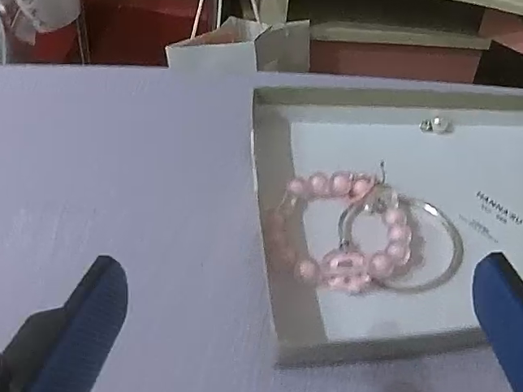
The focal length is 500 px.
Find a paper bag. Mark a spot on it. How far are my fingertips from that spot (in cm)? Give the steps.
Where the fingertips would meet: pixel (301, 263), depth ≈ 13.1 cm
Paper bag: pixel (238, 48), depth ≈ 60.6 cm
Forward = object depth - fingertip depth = 60.6 - 13.1 = 47.5 cm
Right of the fingertips ≈ -7.9 cm
Down from the fingertips ≈ -14.0 cm
Straight-line distance = sqrt(forward^2 + right^2 + down^2) = sqrt(47.5^2 + (-7.9)^2 + (-14.0)^2) = 50.1 cm
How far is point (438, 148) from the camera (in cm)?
35.0
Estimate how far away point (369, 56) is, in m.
0.765
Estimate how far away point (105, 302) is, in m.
0.096
